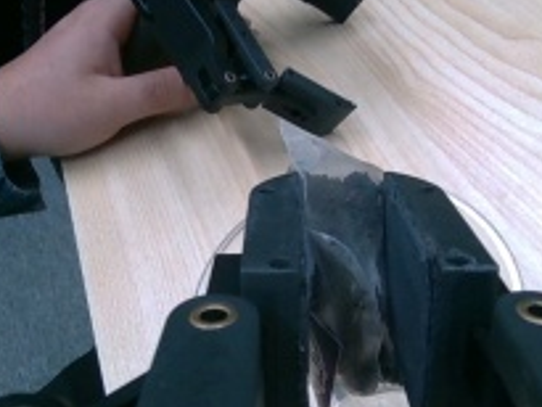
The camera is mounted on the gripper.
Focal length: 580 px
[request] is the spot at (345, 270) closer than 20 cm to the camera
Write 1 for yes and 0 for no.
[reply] 1
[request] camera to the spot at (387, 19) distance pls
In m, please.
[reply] The depth is 0.335 m.
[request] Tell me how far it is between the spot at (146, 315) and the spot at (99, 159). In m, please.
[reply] Looks like 0.109 m.
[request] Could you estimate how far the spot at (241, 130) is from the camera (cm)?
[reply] It's about 30.4 cm away.
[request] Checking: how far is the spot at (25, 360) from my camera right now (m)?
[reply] Maybe 1.060 m.
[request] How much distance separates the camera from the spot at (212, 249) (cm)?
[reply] I'd estimate 26.0 cm.
